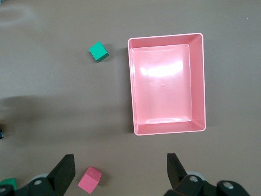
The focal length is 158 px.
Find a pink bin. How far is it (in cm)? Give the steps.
Position in the image: (198, 81)
Edges: (165, 35), (171, 132)
Apparent size = sqrt((171 - 165)^2 + (132 - 35)^2) = 97 px
Physical size ≈ 32.5 cm
Distance = focal length * physical size / apparent size = 158 * 32.5 / 97 = 52.9 cm
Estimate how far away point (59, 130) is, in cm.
64.4
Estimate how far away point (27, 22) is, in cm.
60.4
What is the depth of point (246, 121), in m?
0.618
